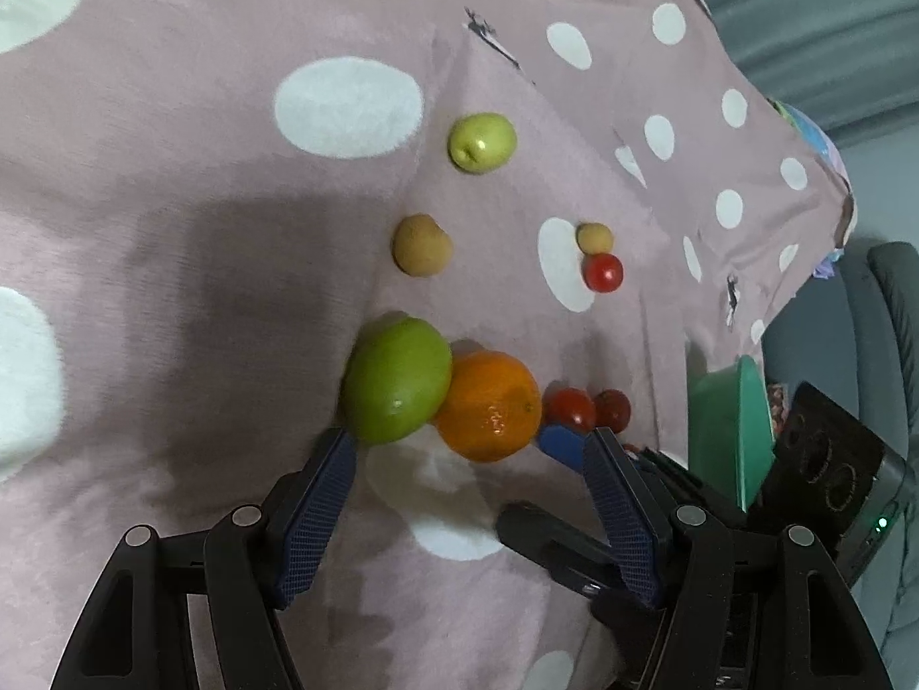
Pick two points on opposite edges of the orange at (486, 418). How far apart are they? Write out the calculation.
True size ~ 4.6 cm
Edges: (472, 461), (508, 355)
Size in the image = sqrt((508 - 472)**2 + (461 - 355)**2) = 112 px
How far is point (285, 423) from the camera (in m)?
0.110
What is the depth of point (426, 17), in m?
0.208
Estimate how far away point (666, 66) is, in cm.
45.7
